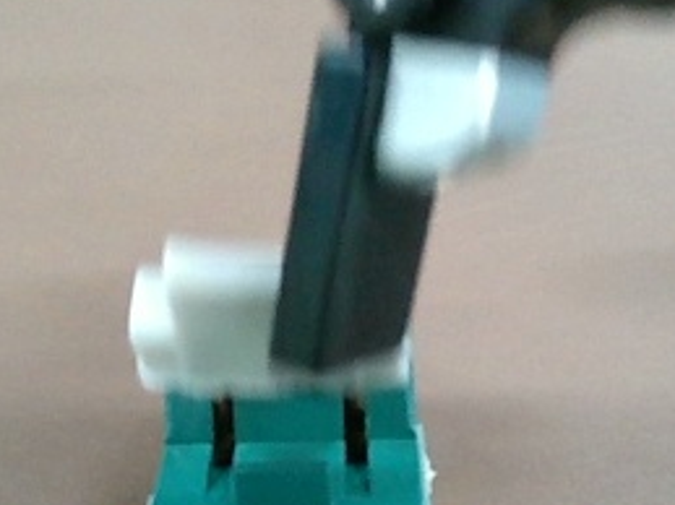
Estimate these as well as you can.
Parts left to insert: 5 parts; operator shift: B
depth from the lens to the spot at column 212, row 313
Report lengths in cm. Roughly 15.8 cm.
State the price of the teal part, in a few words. Can't tell from the photo.
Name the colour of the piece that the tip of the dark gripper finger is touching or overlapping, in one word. White
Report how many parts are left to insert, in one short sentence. There are 5 parts left to insert.
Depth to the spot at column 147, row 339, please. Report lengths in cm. Roughly 16.1 cm from the viewpoint.
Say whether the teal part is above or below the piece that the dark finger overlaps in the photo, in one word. Below
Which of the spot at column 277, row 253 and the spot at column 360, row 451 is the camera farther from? the spot at column 277, row 253
